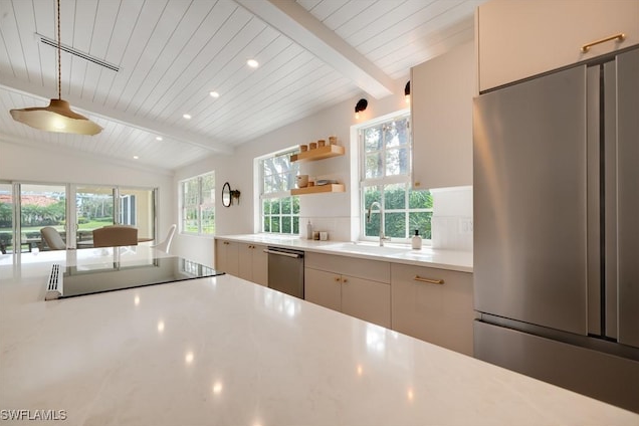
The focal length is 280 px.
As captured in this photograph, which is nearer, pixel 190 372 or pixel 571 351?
pixel 190 372

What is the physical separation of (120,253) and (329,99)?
2425 mm

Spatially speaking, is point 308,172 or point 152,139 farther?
point 152,139

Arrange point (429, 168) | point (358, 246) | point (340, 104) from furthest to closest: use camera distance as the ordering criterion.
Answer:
point (340, 104)
point (358, 246)
point (429, 168)

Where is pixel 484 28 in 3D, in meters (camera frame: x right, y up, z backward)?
(0.84, 0.94, -1.44)

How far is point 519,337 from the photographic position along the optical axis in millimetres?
1269

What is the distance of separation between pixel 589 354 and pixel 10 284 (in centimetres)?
228

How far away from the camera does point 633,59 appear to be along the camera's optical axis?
40.5 inches

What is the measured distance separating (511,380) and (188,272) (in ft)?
4.05

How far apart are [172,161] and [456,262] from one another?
6702 mm

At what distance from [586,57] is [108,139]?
6.62 metres

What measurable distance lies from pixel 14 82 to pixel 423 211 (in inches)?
185

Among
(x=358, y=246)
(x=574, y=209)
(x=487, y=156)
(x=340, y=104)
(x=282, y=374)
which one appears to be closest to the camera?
(x=282, y=374)

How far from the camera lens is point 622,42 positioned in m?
1.07

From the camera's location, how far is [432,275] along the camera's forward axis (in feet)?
5.47

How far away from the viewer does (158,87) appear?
3.16m

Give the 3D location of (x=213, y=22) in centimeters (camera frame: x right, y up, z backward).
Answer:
(-78, 140, -207)

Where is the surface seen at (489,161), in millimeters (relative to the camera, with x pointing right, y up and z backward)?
(822, 250, -1368)

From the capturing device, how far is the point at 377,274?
197cm

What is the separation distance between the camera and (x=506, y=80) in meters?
1.36

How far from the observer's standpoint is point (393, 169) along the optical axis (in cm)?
277

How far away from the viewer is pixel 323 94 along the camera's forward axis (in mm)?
2994

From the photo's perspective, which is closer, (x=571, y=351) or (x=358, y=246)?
(x=571, y=351)
